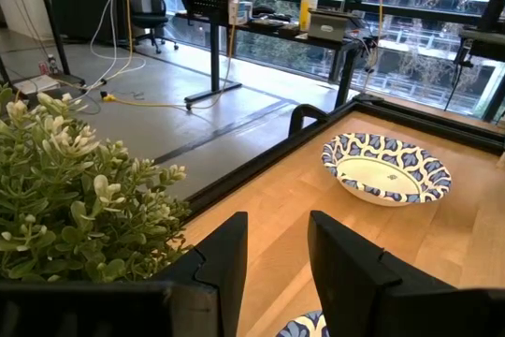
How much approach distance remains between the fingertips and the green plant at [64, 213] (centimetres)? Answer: Approx. 1.6 cm.
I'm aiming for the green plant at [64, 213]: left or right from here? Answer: Left.
